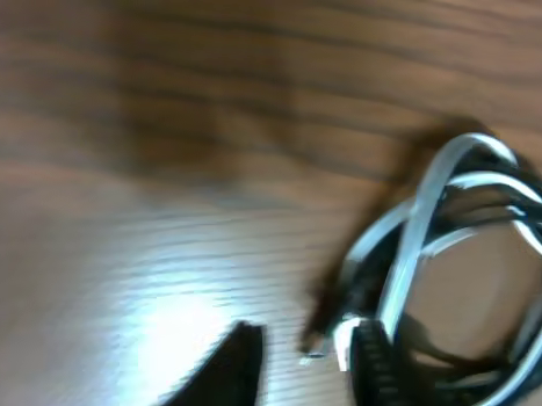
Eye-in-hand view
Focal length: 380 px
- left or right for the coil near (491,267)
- right
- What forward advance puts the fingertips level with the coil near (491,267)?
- approximately 84 mm
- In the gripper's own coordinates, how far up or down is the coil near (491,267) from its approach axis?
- 35 mm down
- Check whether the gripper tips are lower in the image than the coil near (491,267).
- yes
